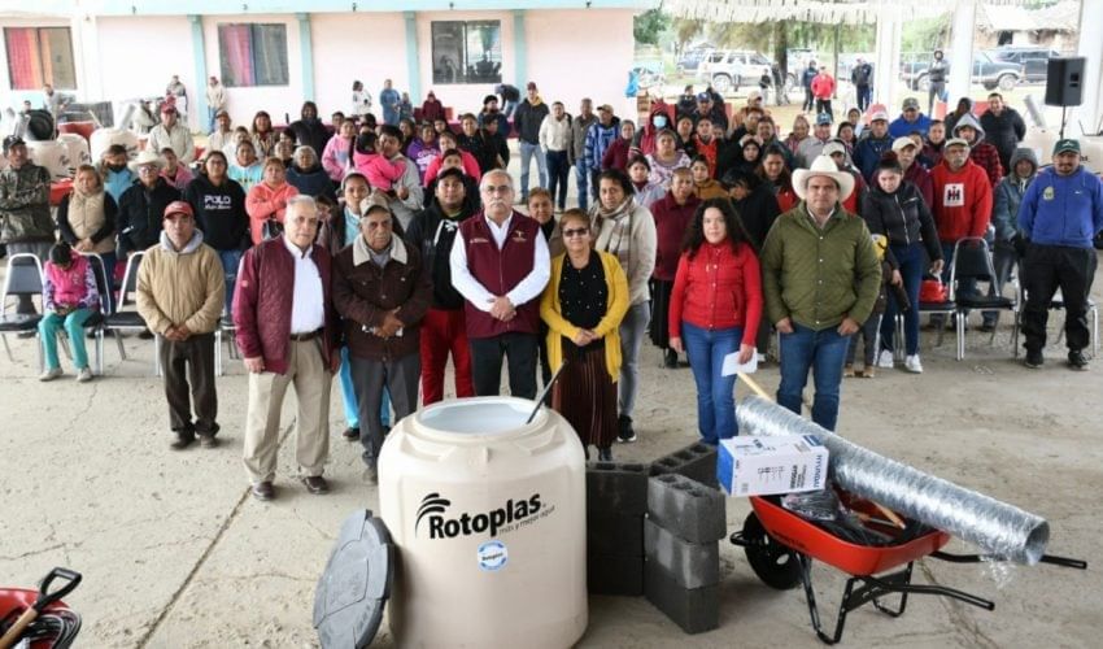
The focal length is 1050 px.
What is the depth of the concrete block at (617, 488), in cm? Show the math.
Edges: (586, 488), (647, 488)
Physical span ≈ 29.9 cm
Span in the image = 647 − 586 = 61 px
Depth = focal length × physical span ÷ span in the image = 1050 × 29.9 ÷ 61 = 514.7 cm
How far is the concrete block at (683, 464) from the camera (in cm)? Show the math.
Edges: (649, 467), (717, 478)
Physical span ≈ 35.5 cm
Span in the image = √((717 − 649)² + (478 − 467)²) = 69 px
Depth = focal length × physical span ÷ span in the image = 1050 × 35.5 ÷ 69 = 540.2 cm
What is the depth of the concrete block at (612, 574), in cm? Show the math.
Edges: (587, 576), (643, 576)
Physical span ≈ 27.9 cm
Span in the image = 643 − 587 = 56 px
Depth = focal length × physical span ÷ span in the image = 1050 × 27.9 ÷ 56 = 523.1 cm
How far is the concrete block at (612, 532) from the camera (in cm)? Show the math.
Edges: (587, 535), (643, 535)
Physical span ≈ 27.4 cm
Span in the image = 643 − 587 = 56 px
Depth = focal length × physical span ÷ span in the image = 1050 × 27.4 ÷ 56 = 513.8 cm
